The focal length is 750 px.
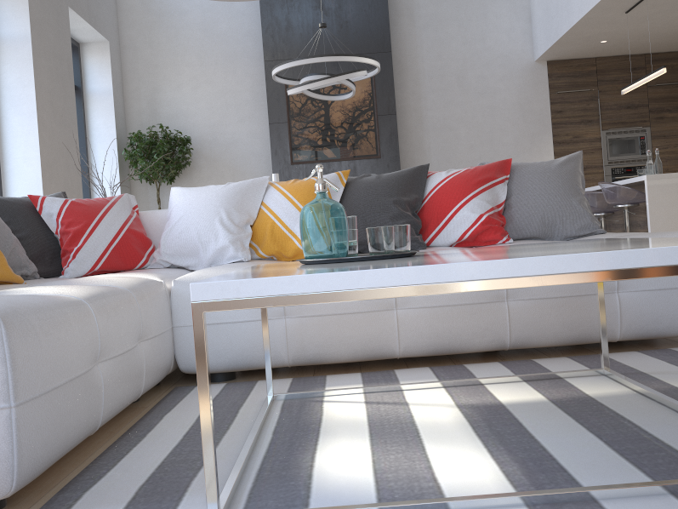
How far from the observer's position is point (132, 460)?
1828 millimetres

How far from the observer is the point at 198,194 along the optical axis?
3531mm

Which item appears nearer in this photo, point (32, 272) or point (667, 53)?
point (32, 272)

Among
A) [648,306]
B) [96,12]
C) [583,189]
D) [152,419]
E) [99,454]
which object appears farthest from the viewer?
[96,12]

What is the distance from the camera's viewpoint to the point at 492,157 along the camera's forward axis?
360 inches

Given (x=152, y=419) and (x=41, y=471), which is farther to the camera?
(x=152, y=419)

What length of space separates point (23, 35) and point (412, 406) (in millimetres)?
5601

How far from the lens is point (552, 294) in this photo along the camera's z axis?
109 inches

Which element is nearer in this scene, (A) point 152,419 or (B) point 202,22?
(A) point 152,419

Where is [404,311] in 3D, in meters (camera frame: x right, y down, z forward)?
(0.24, 0.21, 2.79)

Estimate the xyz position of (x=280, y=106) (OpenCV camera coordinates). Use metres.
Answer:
(-0.69, -1.73, 8.81)

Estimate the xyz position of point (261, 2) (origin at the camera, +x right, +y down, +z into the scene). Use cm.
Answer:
(-91, -294, 879)

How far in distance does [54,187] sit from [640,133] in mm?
6721

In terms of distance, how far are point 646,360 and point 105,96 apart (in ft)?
24.6

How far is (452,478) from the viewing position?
150 cm

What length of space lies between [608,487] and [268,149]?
8.10m

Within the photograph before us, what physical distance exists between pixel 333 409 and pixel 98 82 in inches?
293

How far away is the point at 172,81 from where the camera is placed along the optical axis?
912cm

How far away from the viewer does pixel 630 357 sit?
2.65 m

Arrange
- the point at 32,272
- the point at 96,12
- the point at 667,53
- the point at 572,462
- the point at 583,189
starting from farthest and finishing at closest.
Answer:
the point at 667,53 → the point at 96,12 → the point at 583,189 → the point at 32,272 → the point at 572,462

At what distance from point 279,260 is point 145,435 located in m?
1.45

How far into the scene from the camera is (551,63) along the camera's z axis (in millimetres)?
9117

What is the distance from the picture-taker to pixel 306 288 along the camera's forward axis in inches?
51.9
